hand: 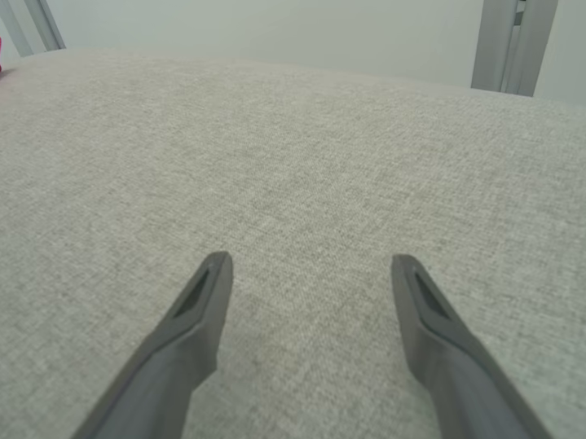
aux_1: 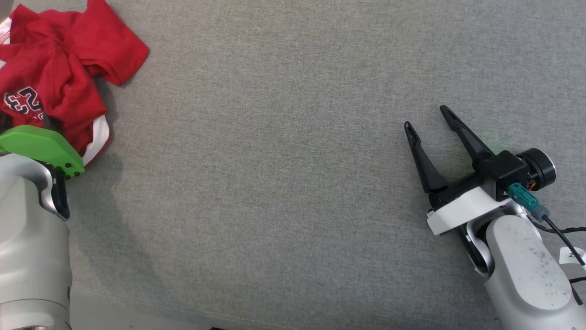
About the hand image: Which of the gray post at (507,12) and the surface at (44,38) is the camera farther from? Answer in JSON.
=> {"result": "surface at (44,38)"}
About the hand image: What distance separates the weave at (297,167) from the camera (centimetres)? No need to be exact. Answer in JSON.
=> {"result_cm": 17}
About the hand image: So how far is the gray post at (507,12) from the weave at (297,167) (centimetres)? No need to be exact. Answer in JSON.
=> {"result_cm": 43}
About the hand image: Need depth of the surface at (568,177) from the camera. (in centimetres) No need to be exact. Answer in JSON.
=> {"result_cm": 15}
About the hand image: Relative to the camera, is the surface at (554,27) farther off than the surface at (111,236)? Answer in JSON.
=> {"result": true}
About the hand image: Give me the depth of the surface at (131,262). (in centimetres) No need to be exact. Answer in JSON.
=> {"result_cm": 14}
